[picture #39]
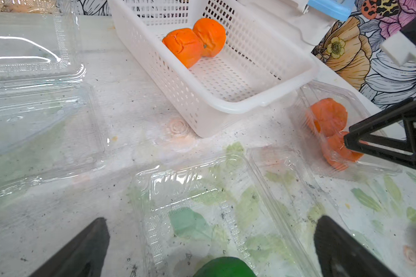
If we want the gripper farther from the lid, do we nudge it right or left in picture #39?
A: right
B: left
B
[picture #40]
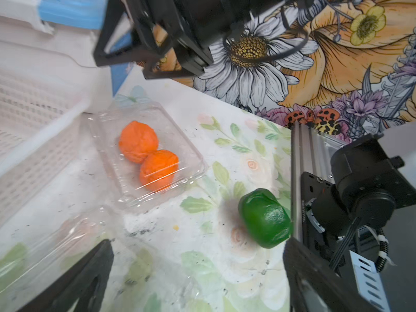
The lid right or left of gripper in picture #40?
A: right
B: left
B
